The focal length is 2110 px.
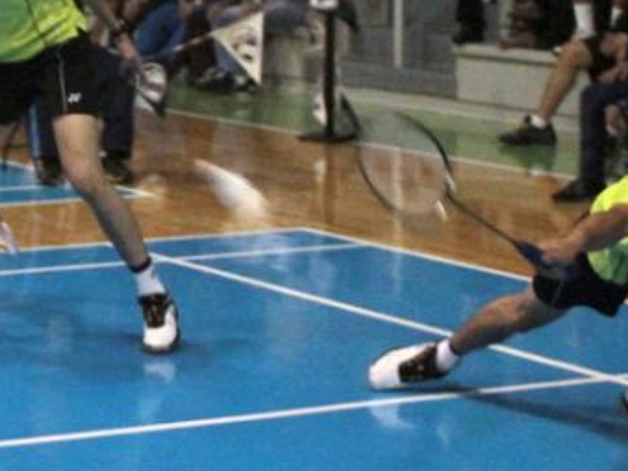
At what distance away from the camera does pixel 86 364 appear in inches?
310

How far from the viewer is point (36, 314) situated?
8.81 meters

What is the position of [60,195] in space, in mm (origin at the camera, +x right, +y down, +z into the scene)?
(-1438, -226, 11988)

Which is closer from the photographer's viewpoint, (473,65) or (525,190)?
(525,190)

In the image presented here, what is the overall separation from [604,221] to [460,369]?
2.19 m

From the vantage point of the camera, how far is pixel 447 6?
1734cm

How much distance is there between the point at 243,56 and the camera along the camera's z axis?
1480 centimetres

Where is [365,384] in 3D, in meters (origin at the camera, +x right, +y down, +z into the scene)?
(0.19, 0.53, 7.57)

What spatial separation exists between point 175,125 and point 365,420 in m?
8.42

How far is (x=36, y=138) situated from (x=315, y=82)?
16.9 feet

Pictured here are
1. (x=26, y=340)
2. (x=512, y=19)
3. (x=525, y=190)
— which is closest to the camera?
(x=26, y=340)

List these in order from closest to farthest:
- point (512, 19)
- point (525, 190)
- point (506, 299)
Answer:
1. point (506, 299)
2. point (525, 190)
3. point (512, 19)

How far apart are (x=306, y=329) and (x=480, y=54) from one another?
7491mm

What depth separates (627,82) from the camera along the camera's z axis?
12213 mm

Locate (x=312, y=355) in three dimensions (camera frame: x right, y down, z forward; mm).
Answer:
(-7, 455, 8067)

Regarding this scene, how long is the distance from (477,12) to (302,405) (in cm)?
910

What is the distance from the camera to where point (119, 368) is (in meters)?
7.83

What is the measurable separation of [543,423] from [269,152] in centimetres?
699

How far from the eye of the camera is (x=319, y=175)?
1292cm

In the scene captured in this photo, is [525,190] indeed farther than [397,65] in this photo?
No

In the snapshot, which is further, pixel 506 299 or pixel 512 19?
pixel 512 19

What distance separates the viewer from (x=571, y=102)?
15.1m

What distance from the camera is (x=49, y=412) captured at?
23.4 ft
